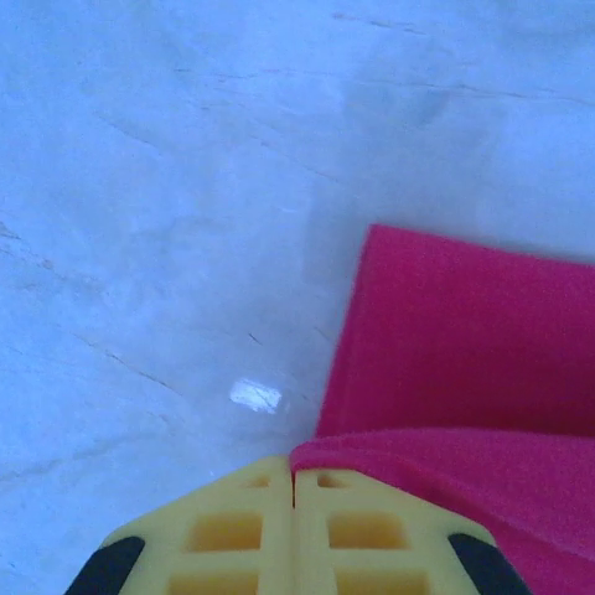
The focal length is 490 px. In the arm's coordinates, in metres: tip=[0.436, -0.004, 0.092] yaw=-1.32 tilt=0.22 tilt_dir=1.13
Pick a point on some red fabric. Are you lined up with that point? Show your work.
Red fabric: at (521, 348)
Where the gripper would land: (328, 341)
Offset right in the image ≈ 0.057 m
Offset up in the image ≈ 0.003 m
Image right, in the arm's axes = (cos(yaw), sin(yaw)) = (cos(-1.32), sin(-1.32)) = (0.248, -0.969)
Image up, in the arm's axes = (-sin(yaw), cos(yaw)) = (0.969, 0.248)
Move = offset right * image right + offset up * image up = 0.057 * (0.248, -0.969) + 0.003 * (0.969, 0.248) = (0.017, -0.054) m
Target = tip + move = (0.436, -0.004) + (0.017, -0.054) = (0.453, -0.058) m
Distance to move = sqrt(0.017^2 + (-0.054)^2) = 0.057 m
Lined up (within 0.02 m)? 0.057 >= 0.02, so no
